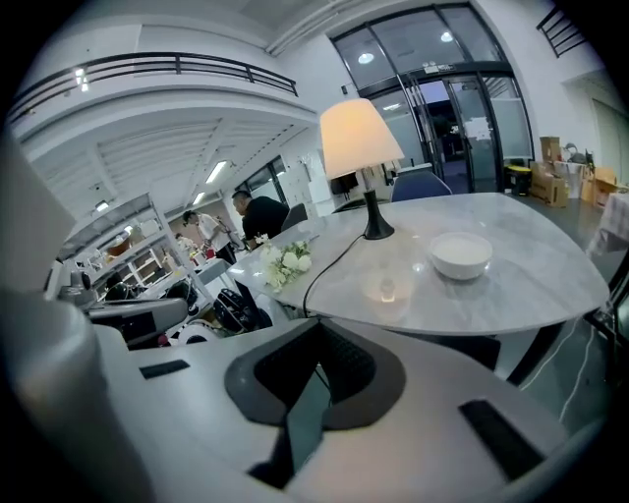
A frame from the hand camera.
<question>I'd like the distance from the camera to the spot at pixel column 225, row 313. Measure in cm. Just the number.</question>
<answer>106.1</answer>
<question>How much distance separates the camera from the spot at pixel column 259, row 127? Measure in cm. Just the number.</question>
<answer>262.5</answer>
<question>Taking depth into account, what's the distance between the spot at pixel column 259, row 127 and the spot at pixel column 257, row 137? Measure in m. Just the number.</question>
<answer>0.458</answer>
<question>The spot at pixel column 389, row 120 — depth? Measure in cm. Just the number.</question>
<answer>229.1</answer>
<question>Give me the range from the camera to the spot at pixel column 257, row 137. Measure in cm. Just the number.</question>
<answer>302.8</answer>
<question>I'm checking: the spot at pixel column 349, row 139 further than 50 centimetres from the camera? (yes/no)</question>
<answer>No.</answer>
